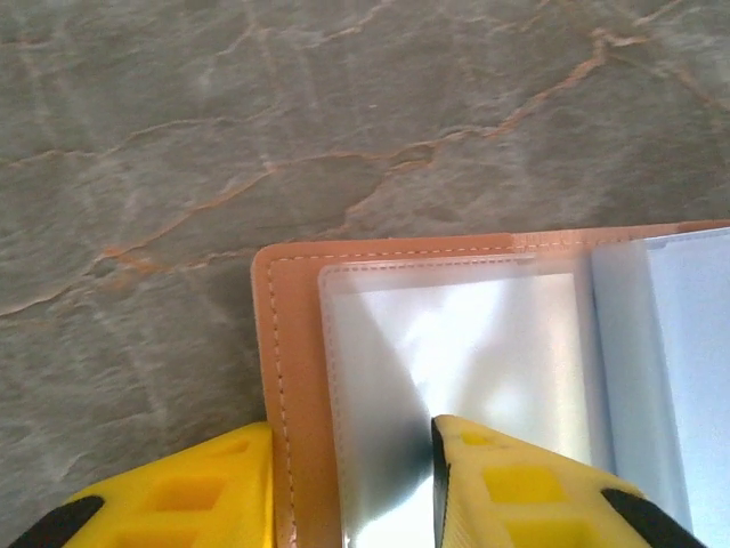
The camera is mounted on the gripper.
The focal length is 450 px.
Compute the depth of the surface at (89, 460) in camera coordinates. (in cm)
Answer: Roughly 8.8cm.
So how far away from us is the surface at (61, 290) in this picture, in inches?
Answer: Roughly 3.5in.
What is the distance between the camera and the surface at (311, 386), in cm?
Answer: Roughly 9.2cm.
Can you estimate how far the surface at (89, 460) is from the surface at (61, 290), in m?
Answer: Roughly 0.034m.
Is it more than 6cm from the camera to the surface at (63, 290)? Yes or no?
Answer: Yes.
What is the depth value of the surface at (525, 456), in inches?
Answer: Roughly 2.8in.
